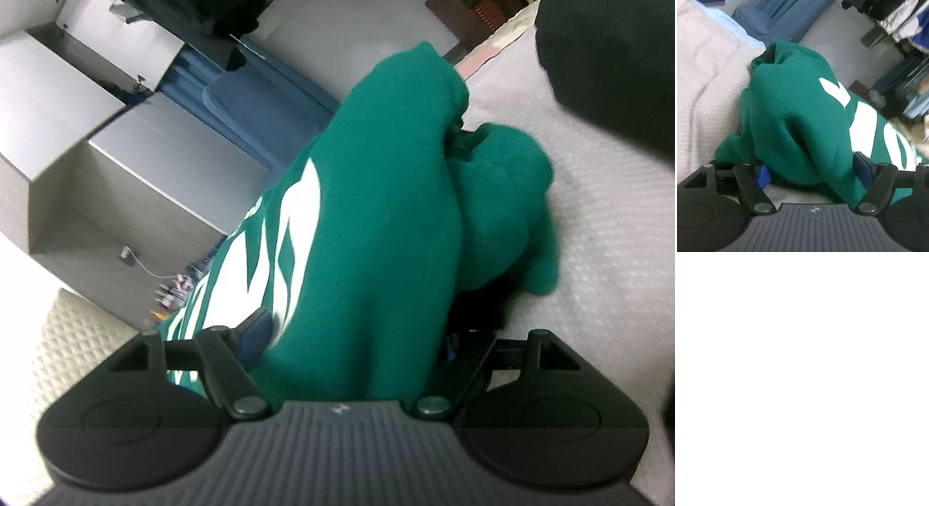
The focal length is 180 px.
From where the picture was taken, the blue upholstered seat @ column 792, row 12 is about 0.99 metres away.
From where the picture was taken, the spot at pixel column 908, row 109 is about 1.22 metres away.
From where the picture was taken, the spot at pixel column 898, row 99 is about 1.64 metres away.
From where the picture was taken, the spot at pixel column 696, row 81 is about 0.19 metres away.
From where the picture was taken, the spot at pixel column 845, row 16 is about 1.62 metres away.
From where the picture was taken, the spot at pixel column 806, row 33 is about 1.79 metres away.
